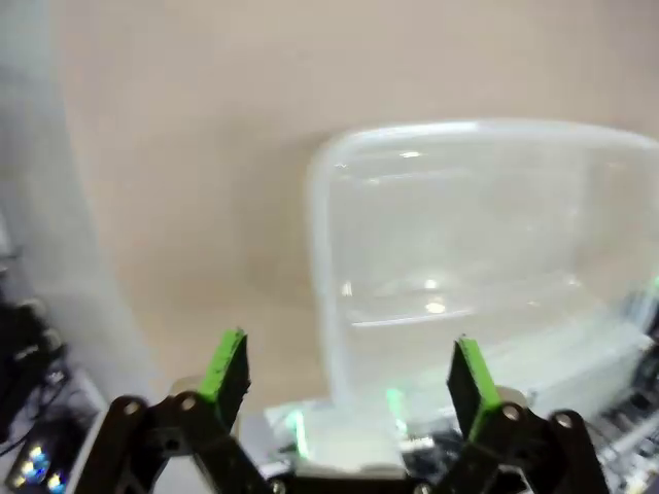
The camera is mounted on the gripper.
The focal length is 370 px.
From where the camera stands, is pixel (x=31, y=238) or pixel (x=392, y=382) closer?
Pixel (x=392, y=382) is in front.

Which is more close to camera, pixel (x=45, y=316) or pixel (x=203, y=172)?
Pixel (x=203, y=172) is in front.

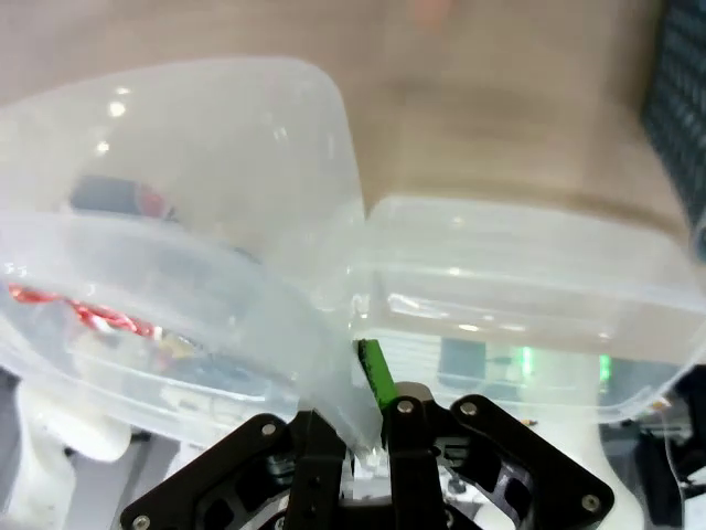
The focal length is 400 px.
From where the camera stands, is pixel (x=599, y=131) or pixel (x=198, y=213) closer?
Pixel (x=599, y=131) is in front.

Which is more close to camera, pixel (x=677, y=275) or pixel (x=592, y=20)?
Pixel (x=592, y=20) is in front.

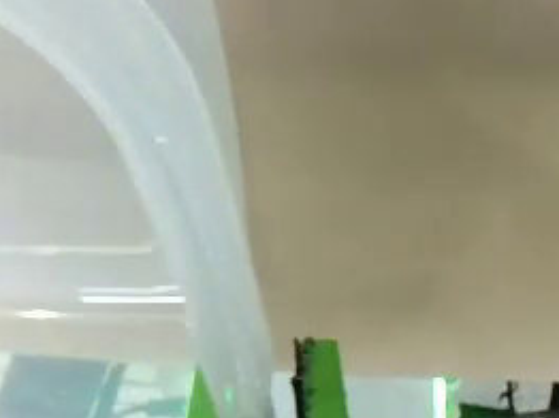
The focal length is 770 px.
From where the camera stands, is pixel (x=327, y=282) or pixel (x=244, y=376) closer?
Pixel (x=244, y=376) is in front.

Which is more close to camera, pixel (x=455, y=84) or pixel (x=171, y=212)?
Pixel (x=171, y=212) is in front.

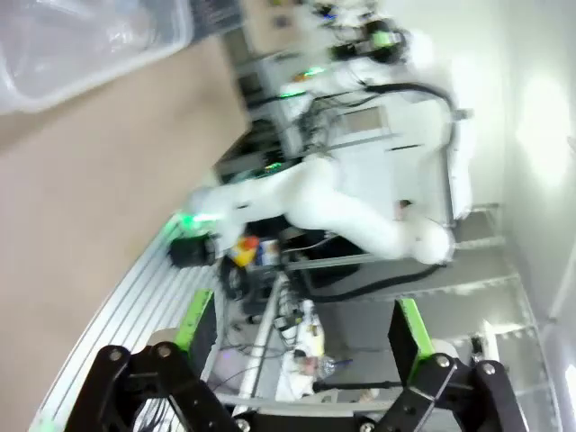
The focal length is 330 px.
From where the camera stands, is pixel (x=128, y=15) or pixel (x=204, y=410) closer?
Pixel (x=204, y=410) is in front.

Which is more close to camera, pixel (x=101, y=310) or pixel (x=208, y=151)?
Pixel (x=101, y=310) is in front.

